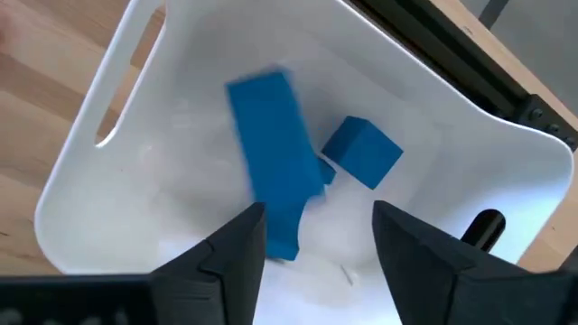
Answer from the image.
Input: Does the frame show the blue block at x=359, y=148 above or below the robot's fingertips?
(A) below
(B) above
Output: (B) above
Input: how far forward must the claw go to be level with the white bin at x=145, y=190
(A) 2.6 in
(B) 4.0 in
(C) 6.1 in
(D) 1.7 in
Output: (A) 2.6 in
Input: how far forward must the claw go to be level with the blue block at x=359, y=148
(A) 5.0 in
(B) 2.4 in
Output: (B) 2.4 in
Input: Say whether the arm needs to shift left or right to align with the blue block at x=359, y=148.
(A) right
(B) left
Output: (A) right
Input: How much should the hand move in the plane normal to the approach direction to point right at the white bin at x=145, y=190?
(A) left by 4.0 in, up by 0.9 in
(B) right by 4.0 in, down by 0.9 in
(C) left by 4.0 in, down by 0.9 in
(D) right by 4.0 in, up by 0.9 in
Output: (C) left by 4.0 in, down by 0.9 in
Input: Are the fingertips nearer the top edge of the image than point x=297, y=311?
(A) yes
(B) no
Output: (A) yes
